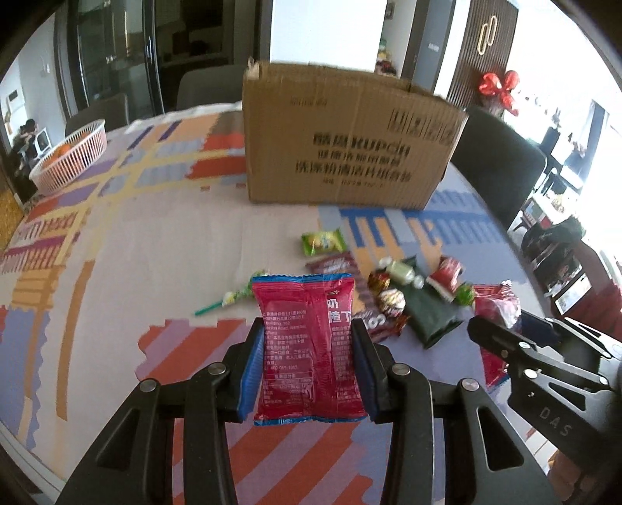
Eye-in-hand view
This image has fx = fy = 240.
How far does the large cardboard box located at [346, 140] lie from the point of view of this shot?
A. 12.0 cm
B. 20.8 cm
B. 20.8 cm
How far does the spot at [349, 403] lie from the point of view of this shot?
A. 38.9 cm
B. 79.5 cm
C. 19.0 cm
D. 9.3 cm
D. 9.3 cm
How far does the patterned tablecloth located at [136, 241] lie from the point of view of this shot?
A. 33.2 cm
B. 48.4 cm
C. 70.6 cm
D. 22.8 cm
D. 22.8 cm
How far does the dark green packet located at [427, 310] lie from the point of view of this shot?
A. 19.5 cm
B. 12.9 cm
A. 19.5 cm
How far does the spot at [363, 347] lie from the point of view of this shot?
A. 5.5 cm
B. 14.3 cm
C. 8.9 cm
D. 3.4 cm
C. 8.9 cm
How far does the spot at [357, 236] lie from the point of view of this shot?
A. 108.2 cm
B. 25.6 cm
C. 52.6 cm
B. 25.6 cm
